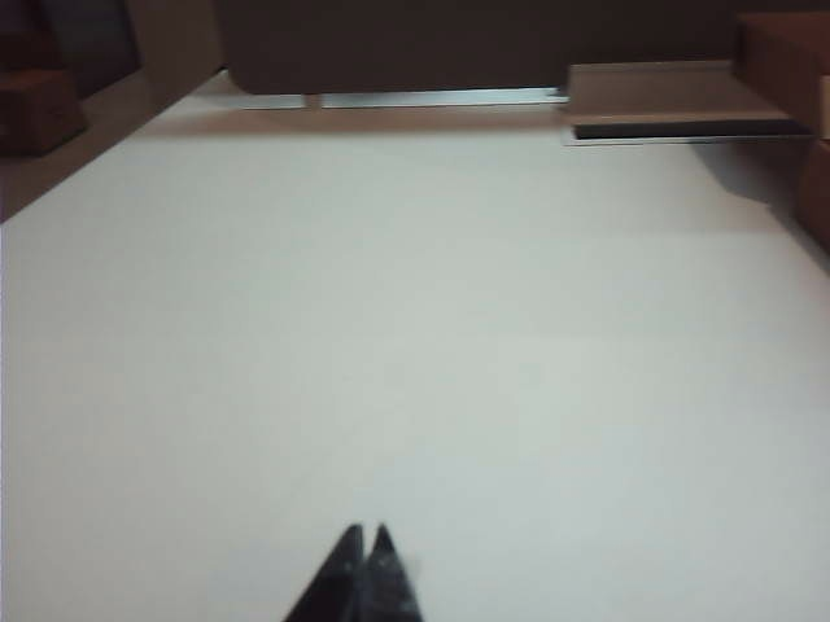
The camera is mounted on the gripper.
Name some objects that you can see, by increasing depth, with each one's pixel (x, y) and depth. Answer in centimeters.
brown cardboard box: [785, 57]; 46.9 cm
brown cardboard box: [40, 110]; 277.4 cm

